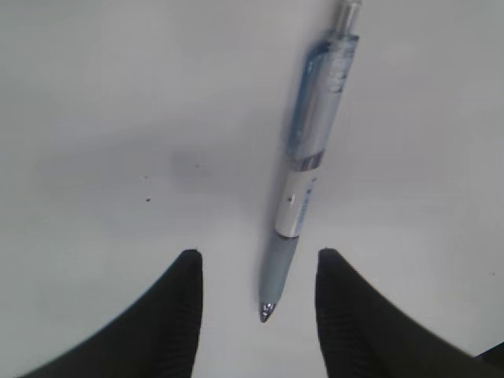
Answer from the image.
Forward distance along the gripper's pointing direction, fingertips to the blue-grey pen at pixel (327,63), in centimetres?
Approx. 4.1 centimetres.
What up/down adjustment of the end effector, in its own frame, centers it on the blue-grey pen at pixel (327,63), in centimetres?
6.1 centimetres up.
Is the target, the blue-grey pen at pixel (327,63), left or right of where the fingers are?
Right.
